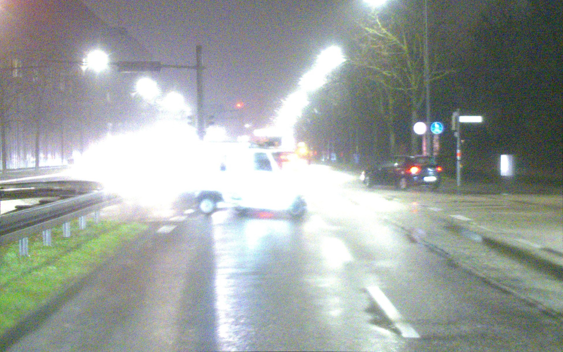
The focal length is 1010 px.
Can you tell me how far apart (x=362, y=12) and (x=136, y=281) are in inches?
1887

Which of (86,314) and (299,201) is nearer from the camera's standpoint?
(86,314)

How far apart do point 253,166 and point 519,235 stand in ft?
23.9

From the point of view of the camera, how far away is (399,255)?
1513cm

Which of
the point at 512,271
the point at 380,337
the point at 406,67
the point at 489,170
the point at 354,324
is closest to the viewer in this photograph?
the point at 380,337

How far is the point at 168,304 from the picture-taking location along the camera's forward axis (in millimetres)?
10511

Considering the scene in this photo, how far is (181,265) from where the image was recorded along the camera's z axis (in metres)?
13.6

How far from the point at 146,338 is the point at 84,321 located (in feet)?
3.49

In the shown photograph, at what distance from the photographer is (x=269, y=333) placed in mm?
8663

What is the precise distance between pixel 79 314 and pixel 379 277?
14.5ft

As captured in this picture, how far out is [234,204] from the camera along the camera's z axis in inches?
947

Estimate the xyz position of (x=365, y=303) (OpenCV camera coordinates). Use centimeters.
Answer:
(88, 133, 1054)

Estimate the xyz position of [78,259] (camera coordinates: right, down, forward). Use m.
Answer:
(-2.50, 1.02, 12.43)

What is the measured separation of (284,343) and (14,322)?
2.21 meters

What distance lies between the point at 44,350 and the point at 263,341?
1.76 meters

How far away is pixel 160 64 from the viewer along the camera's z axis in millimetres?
45427

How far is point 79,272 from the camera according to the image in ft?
37.8

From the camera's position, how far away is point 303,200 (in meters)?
23.2

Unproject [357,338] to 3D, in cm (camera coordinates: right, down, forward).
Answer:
(65, 138, 860)

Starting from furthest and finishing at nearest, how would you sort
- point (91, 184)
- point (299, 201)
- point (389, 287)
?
point (299, 201), point (91, 184), point (389, 287)

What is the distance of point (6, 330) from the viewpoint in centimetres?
792

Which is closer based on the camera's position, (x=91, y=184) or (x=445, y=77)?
(x=91, y=184)

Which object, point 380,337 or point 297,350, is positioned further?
point 380,337
